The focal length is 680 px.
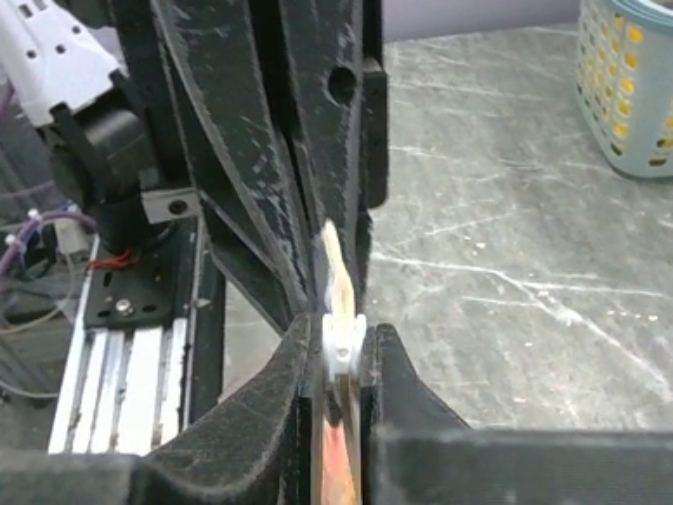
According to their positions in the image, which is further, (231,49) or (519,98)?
(519,98)

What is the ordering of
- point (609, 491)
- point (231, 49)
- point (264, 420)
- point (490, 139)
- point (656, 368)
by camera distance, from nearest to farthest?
point (609, 491), point (264, 420), point (231, 49), point (656, 368), point (490, 139)

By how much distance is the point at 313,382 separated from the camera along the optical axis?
0.340 ft

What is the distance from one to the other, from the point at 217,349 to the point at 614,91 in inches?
14.86

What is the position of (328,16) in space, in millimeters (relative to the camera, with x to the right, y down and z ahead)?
(-2, -55, 160)

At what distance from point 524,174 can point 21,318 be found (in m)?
1.00

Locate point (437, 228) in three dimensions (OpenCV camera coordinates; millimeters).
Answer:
(86, -21, 575)

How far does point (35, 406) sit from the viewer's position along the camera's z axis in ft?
4.48

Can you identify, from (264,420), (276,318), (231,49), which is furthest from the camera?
(276,318)

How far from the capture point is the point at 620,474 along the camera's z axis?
3.2cm

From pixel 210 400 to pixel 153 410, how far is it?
0.132 feet

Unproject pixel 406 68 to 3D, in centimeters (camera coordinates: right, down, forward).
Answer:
(7.6, -19.7, 72.8)

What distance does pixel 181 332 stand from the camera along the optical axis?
53.3 cm

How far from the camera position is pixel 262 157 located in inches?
6.41

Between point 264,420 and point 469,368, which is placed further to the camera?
point 469,368

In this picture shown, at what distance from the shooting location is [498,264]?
0.54m

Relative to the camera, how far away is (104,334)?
537mm

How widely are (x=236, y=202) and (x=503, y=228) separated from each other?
0.42 m

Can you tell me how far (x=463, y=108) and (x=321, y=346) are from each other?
1.937 feet

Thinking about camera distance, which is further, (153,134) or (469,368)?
(469,368)

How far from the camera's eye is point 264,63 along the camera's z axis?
166mm

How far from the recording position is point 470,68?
717mm

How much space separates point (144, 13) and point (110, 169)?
34.8 centimetres
